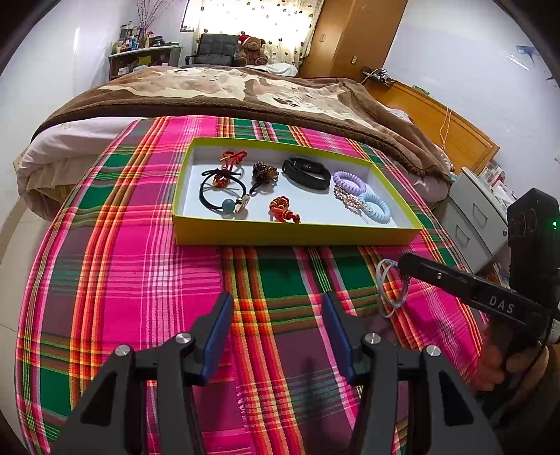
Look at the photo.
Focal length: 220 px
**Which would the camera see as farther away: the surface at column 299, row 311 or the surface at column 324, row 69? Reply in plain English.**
Depth comparison of the surface at column 299, row 311 and the surface at column 324, row 69: the farther is the surface at column 324, row 69.

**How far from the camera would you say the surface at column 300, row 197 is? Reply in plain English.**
From the viewpoint of this photo, the surface at column 300, row 197 is 24.8 cm away.

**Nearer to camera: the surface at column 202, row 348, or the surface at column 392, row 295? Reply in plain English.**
Of the surface at column 202, row 348 and the surface at column 392, row 295, the camera is closer to the surface at column 202, row 348.

